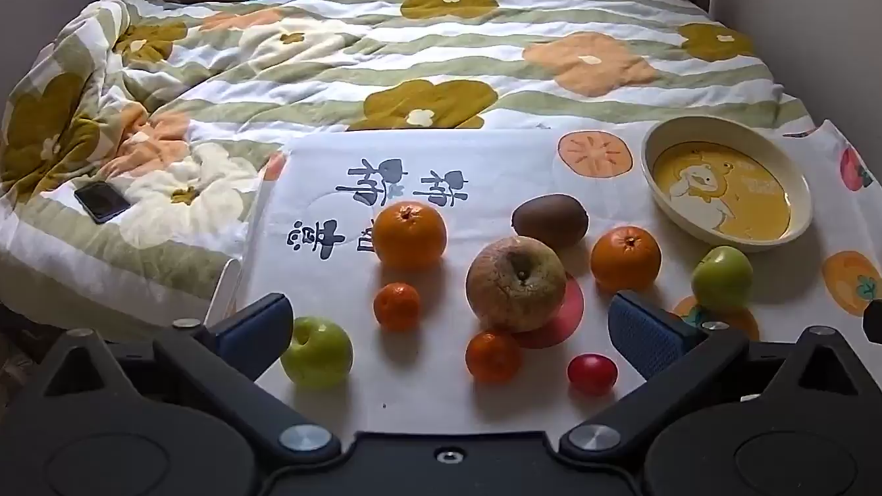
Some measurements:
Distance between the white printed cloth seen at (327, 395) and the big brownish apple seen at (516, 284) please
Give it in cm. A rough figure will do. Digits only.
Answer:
16
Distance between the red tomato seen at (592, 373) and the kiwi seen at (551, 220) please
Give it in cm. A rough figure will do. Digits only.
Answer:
14
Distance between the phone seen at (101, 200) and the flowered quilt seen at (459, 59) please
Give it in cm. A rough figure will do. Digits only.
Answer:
79
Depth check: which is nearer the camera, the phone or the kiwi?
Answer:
kiwi
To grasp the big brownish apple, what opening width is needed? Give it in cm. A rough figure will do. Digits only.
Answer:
7
